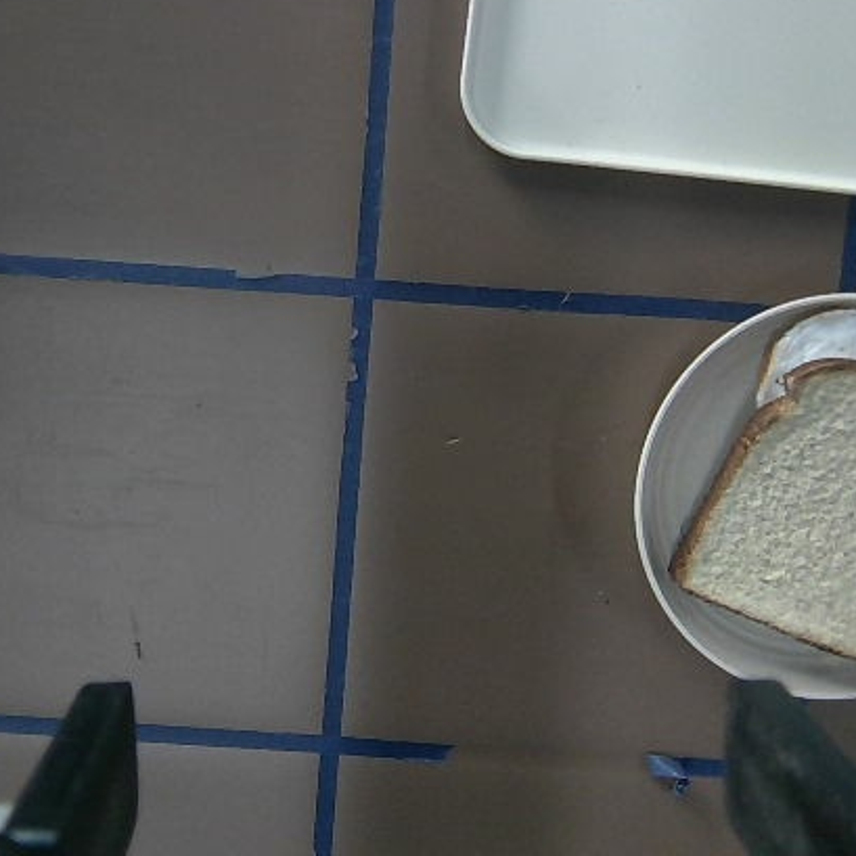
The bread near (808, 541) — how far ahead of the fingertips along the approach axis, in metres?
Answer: 0.306 m.
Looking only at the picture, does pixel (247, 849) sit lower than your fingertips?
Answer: Yes.
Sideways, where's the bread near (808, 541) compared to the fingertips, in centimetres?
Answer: 21.2 cm right.
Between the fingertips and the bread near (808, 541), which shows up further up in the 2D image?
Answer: The bread near (808, 541).
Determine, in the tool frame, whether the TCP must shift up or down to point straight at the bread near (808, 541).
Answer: Down.
